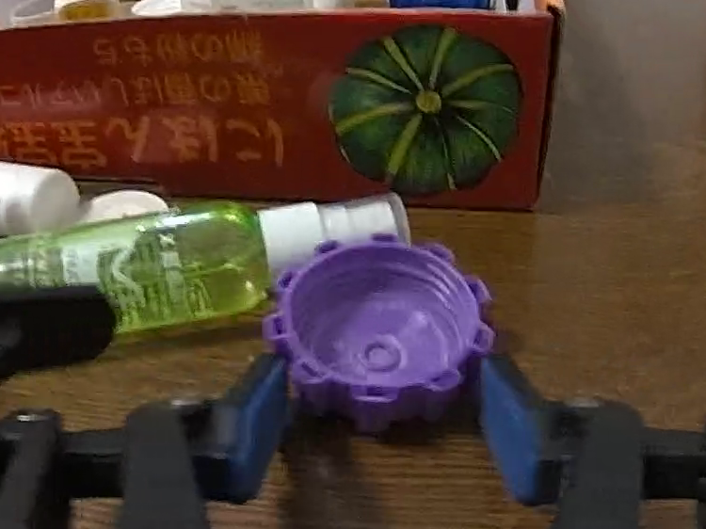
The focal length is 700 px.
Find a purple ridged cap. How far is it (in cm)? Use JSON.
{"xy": [380, 333], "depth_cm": 15.6}
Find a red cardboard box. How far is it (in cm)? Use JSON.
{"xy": [195, 129], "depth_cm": 22.5}
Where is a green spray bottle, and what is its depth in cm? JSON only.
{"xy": [138, 256], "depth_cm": 17.5}
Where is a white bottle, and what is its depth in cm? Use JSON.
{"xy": [11, 197], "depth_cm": 20.6}
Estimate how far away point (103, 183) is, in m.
0.244
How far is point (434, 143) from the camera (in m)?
0.219
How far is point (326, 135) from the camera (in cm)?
22.1
